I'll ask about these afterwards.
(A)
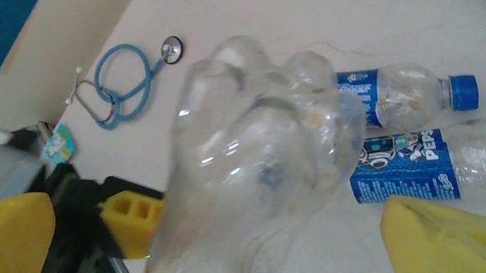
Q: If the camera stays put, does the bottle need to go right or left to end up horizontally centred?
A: left
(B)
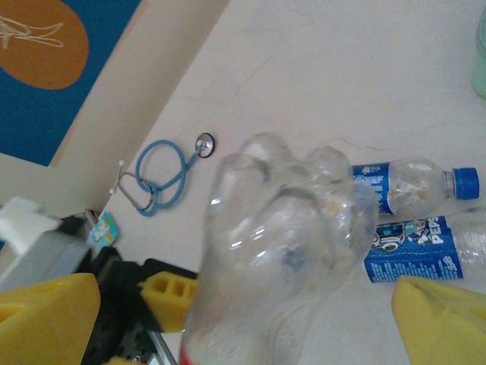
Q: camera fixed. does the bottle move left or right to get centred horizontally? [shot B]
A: left
